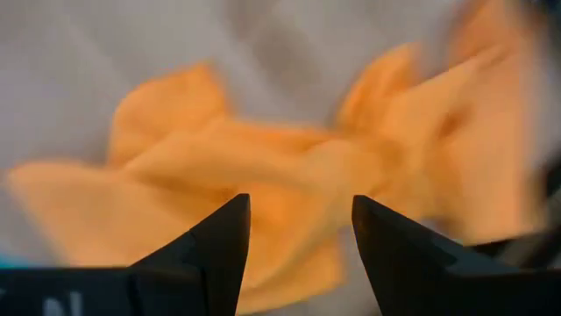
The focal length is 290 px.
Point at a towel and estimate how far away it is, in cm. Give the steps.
Location: (422, 149)
Edges: (42, 230), (529, 119)
Span in pixels = sqrt((529 - 42)**2 + (230 - 119)**2) = 499 px
Real span ~ 42.4 cm
Depth = focal length * real span / span in pixels = 290 * 42.4 / 499 = 24.6 cm
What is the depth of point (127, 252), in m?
0.216
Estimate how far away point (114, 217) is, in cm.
21.5
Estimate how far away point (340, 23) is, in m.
0.271
